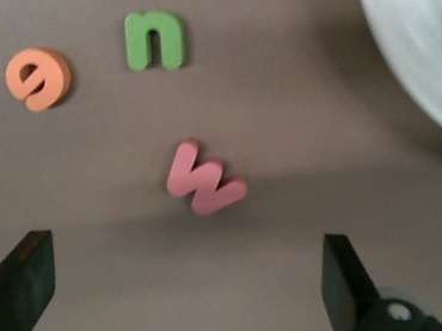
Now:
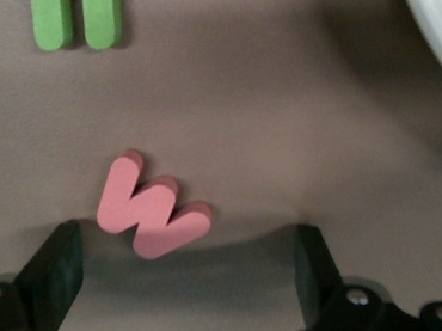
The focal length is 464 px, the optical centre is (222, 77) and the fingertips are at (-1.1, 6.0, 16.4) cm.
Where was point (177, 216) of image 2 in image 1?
[222, 185]
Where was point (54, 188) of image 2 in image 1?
[136, 164]
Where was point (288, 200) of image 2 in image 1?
[299, 175]
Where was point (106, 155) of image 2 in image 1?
[173, 142]
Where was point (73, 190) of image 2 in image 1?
[150, 166]
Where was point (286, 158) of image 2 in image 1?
[297, 144]
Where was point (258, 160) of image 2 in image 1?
[279, 145]
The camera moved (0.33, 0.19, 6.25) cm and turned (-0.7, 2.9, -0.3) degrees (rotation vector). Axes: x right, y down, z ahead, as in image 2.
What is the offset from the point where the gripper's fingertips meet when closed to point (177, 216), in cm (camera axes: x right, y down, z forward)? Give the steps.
In image 1: (222, 185)
Lens distortion: small
Corrected for the turn = (222, 185) rotated by (0.7, -2.9, 0.3) degrees = (198, 179)
Disparity in y = 179 - 216 = -37 px
Pixels from centre = 179 - 77 = 102 px
Depth = (focal length · move down - pixels from centre · move ahead) / disparity = (464 · 0.19 - 102 · 6.25) / (-37) = (88.16 - 637.5) / (-37) = -549.34 / (-37) = 14.8 cm
Right of the camera = (x - centre x) · depth / focal length = (177 - 222) · 14.8 / 464 = -1.4 cm
Down from the camera = (y - centre y) · depth / focal length = (216 - 77) · 14.8 / 464 = 4.4 cm
Offset = (right, down, depth) - fingertips = (-1.4, 4.4, 14.8) - (-1.1, 6.0, 16.4) = (-0.3, -1.6, -1.6) cm
Between the fingers? maybe
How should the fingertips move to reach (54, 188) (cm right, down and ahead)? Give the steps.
In image 1: (136, 164)
Lens distortion: small
Corrected for the turn = (136, 164) rotated by (0.7, -2.9, 0.3) degrees = (111, 159)
Disparity in x = 111 - 54 = 57 px
Pixels from centre = 111 - 222 = -111 px
Depth = (focal length · move right - pixels from centre · move ahead) / disparity = (464 · 0.33 - (-111) · 6.25) / 57 = (153.12 - (-693.75)) / 57 = 846.87 / 57 = 14.9 cm
Right of the camera = (x - centre x) · depth / focal length = (54 - 222) · 14.9 / 464 = -5.4 cm
Down from the camera = (y - centre y) · depth / focal length = (188 - 77) · 14.9 / 464 = 3.6 cm
Offset = (right, down, depth) - fingertips = (-5.4, 3.6, 14.9) - (-1.1, 6.0, 16.4) = (-4.3, -2.4, -1.5) cm
Between the fingers? no
